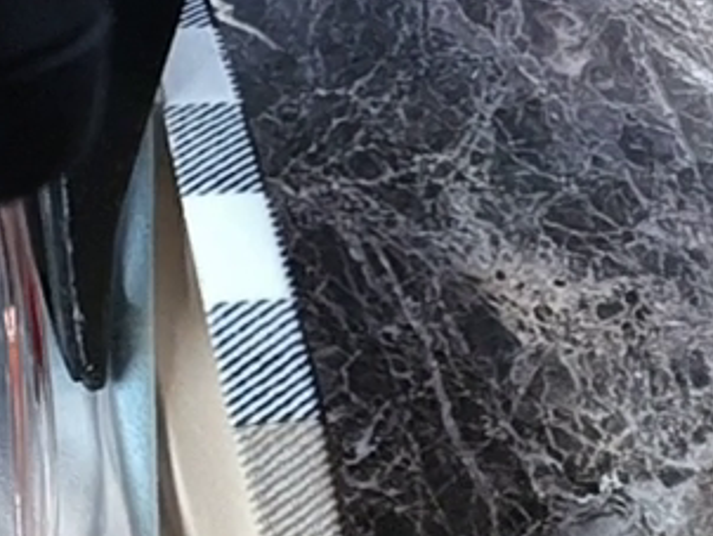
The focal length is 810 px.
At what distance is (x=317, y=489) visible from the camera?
8.9cm

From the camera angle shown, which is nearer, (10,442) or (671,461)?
(10,442)

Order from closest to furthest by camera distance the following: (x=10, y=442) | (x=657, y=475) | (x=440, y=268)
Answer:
1. (x=10, y=442)
2. (x=657, y=475)
3. (x=440, y=268)

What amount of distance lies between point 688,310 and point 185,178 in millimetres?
111

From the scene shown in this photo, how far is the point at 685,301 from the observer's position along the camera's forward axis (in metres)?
0.162

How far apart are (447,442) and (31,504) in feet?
0.259

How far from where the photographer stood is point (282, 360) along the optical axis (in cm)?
9.3

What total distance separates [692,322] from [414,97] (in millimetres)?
81

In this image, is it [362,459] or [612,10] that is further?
[612,10]

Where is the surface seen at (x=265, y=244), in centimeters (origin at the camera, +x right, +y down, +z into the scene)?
(-1.1, -0.3, 9.9)

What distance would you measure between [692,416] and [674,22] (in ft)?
0.324

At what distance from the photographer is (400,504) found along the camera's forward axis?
0.503ft

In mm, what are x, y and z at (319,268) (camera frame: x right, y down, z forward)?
(-8, 0, 173)

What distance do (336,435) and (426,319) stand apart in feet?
0.098

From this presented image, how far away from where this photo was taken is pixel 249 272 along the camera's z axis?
0.317 feet

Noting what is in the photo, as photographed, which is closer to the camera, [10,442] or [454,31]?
[10,442]

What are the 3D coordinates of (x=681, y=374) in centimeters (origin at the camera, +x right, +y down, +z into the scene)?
(6.6, 2.2, 15.6)

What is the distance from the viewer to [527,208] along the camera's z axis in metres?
0.173

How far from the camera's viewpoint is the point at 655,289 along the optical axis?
0.537 feet

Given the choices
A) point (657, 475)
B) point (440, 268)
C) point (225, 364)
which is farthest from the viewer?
point (440, 268)

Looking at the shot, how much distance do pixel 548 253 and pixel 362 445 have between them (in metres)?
0.056

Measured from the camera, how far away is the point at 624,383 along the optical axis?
0.516ft

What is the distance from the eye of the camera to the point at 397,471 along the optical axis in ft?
0.511
